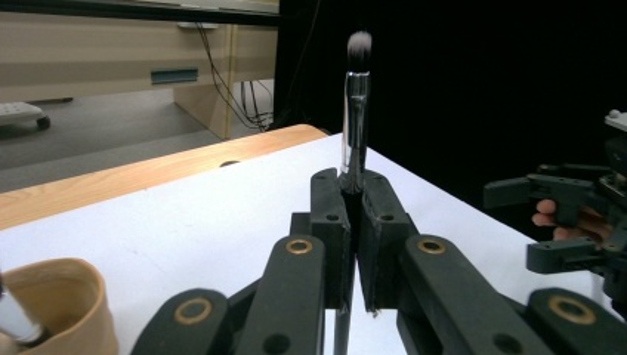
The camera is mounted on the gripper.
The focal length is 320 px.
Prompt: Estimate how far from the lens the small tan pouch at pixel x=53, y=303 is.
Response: 227 millimetres

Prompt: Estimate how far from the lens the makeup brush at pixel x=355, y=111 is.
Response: 85 millimetres

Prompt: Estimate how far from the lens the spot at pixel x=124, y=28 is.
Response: 1203 millimetres

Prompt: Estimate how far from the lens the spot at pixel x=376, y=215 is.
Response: 81 millimetres

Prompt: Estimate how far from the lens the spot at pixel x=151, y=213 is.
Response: 376 millimetres

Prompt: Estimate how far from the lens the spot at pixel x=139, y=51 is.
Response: 1279 millimetres

